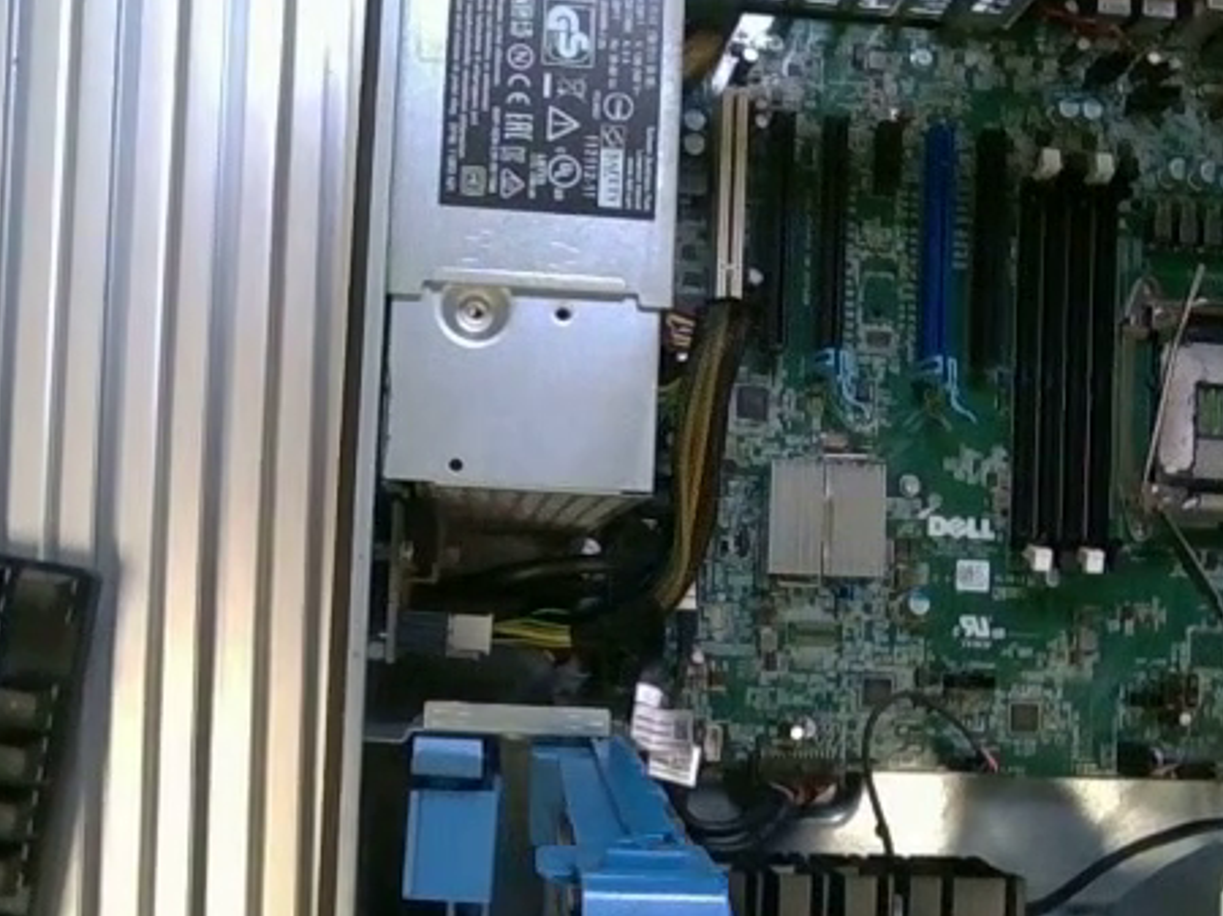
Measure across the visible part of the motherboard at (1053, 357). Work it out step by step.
True size ≈ 29.1 cm
Endpoints: (1051, 774), (1056, 13)
Size in the image = √((1056 - 1051)² + (774 - 13)²) = 761 px
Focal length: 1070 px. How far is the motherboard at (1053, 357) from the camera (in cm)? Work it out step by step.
Depth = focal length · true size / size in the image = 1070 · 29.1 / 761 = 40.9 cm
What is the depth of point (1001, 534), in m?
0.40
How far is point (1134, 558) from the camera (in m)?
0.41
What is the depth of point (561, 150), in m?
0.24
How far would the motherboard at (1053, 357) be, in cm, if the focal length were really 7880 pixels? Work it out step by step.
Depth = focal length · true size / size in the image = 7880 · 29.1 / 761 = 301.3 cm
